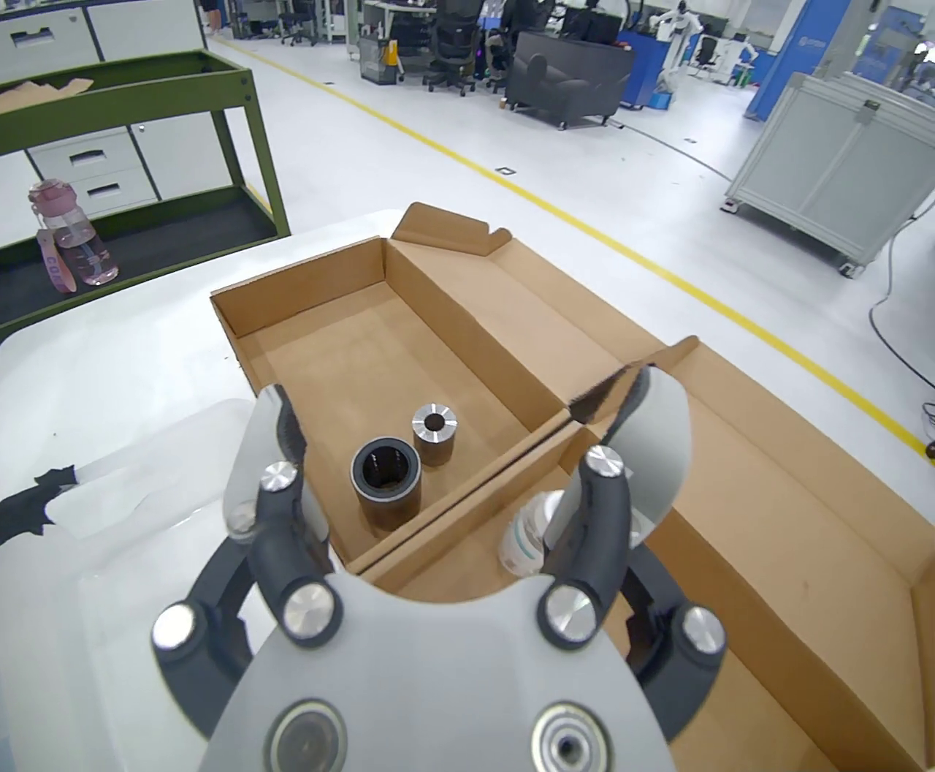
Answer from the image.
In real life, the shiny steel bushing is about 0.06 metres long.
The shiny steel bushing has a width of 0.04 metres.
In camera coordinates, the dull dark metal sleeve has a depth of 0.25 metres.
